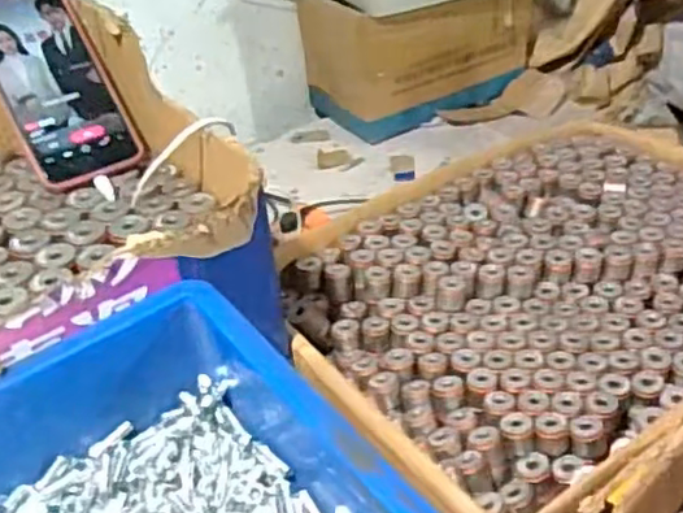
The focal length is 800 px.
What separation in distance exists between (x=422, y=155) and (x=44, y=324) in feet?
3.017

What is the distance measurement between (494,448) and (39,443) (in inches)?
11.53

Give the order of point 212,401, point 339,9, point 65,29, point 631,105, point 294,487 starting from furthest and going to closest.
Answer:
1. point 631,105
2. point 339,9
3. point 65,29
4. point 212,401
5. point 294,487

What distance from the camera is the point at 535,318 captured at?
25.38 inches

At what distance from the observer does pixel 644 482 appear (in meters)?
0.454

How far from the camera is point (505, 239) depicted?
70.2 centimetres

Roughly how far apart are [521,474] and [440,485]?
9.6cm

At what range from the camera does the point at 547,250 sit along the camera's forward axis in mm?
684

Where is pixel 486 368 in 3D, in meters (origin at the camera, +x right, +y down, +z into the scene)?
(0.110, 0.085, 0.603)

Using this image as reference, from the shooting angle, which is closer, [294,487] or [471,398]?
[294,487]

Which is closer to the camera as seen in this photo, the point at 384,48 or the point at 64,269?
the point at 64,269

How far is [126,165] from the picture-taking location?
0.625 m

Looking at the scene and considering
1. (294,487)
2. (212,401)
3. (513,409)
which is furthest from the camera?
(513,409)

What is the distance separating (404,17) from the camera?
123.8 cm

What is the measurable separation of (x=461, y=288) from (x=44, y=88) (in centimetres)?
35.6

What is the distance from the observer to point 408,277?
2.220 feet

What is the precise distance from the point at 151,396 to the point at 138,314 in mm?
60

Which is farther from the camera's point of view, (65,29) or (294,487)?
(65,29)

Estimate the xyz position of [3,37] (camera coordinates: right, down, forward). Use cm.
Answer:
(-25.1, -16.3, 61.0)

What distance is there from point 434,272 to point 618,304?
0.507 ft

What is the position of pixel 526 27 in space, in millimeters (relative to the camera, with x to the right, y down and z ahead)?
(325, -402, 1395)

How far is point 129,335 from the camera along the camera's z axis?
47.0 centimetres

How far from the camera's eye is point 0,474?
1.500ft
